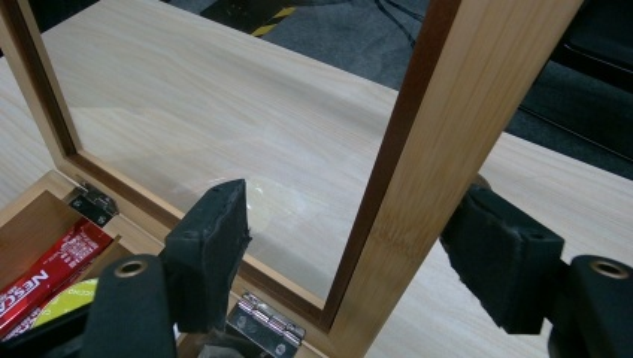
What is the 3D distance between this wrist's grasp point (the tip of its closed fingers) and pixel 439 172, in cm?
4.0

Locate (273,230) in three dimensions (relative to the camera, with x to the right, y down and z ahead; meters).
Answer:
(-0.035, 0.043, 0.269)

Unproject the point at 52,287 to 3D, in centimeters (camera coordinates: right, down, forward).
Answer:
(-15.9, 6.6, 19.5)

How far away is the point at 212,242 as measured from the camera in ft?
0.23

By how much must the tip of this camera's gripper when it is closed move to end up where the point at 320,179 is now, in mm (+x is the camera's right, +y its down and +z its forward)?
(-5, -6, 182)

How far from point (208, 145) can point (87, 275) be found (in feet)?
0.54

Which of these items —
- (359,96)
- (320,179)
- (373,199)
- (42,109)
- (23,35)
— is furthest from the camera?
(359,96)

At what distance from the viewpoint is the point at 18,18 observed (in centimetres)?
15.2

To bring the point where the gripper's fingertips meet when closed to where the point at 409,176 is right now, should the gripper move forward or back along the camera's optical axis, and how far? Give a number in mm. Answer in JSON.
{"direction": "back", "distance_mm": 28}

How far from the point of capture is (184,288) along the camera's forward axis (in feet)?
0.22

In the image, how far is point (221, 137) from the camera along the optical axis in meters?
0.32

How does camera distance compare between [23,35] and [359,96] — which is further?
[359,96]

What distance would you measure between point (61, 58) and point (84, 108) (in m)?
0.10

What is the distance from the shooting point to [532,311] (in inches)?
2.68

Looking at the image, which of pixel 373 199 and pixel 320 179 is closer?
pixel 373 199

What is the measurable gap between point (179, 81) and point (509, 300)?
0.39m

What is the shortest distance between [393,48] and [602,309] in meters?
1.42

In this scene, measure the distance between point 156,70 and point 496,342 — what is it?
0.42 m

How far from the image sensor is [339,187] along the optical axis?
289 mm

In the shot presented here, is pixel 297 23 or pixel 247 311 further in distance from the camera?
pixel 297 23

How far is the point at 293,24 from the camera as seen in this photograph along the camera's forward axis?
1.44m

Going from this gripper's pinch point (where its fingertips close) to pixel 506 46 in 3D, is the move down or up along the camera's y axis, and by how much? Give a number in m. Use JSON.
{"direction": "up", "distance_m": 0.031}

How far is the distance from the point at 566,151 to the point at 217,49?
3.838ft

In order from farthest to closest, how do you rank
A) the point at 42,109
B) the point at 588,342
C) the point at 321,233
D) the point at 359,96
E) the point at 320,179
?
the point at 359,96 > the point at 320,179 > the point at 321,233 > the point at 42,109 > the point at 588,342

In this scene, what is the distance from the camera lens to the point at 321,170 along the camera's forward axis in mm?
299

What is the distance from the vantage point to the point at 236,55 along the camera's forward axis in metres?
0.39

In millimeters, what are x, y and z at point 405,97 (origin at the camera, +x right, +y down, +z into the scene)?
(21, -19, 74)
